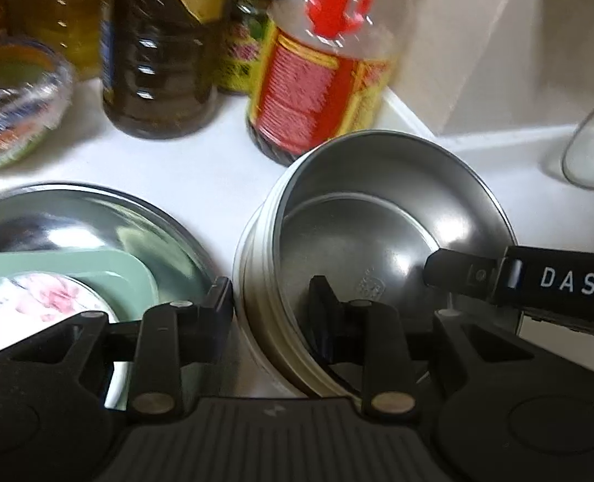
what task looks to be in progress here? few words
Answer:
gripping or moving a metal bowl
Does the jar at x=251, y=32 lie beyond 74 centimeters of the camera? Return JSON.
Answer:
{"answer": false}
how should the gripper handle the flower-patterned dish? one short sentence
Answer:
Grip it gently by the rim and set it down softly, since it could chip.
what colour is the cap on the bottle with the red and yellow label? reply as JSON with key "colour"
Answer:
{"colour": "red"}
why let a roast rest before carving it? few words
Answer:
so it keeps its juices
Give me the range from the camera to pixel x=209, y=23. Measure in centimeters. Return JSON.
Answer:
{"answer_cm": 27.8}
